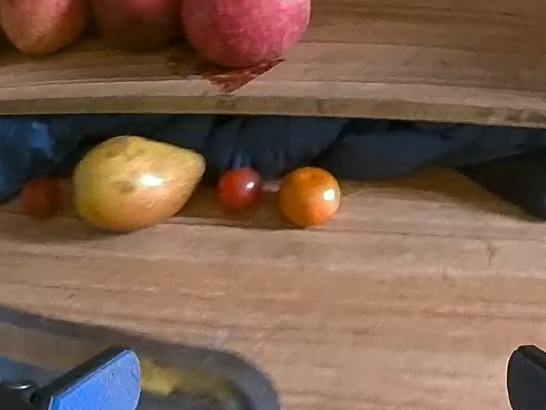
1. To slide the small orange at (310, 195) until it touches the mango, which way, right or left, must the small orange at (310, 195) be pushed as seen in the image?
left
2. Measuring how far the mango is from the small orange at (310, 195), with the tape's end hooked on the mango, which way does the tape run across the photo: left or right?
right
